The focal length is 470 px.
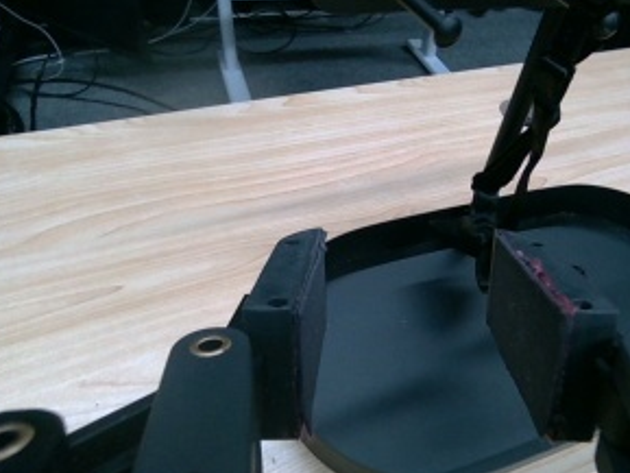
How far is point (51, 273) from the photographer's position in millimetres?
307

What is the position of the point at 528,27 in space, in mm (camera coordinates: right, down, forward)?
(971, -953, 2063)

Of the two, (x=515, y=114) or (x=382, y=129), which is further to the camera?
(x=382, y=129)

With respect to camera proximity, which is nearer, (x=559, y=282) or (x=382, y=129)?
(x=559, y=282)

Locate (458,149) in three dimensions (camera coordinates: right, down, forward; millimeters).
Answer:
(125, -76, 400)

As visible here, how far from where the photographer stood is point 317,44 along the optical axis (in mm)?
1849

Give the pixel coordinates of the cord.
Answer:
[528,112]

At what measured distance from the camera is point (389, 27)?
6.494ft

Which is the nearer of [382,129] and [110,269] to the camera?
[110,269]

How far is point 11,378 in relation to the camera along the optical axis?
261 mm

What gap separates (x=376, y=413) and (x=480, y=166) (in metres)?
0.23

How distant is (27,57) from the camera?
1.64 m

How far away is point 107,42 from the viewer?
4.967ft

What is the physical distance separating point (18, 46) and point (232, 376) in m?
1.91

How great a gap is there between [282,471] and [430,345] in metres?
0.10

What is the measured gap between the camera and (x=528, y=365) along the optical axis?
8.0cm

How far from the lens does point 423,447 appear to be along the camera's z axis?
233 mm

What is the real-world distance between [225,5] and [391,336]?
148.6 cm
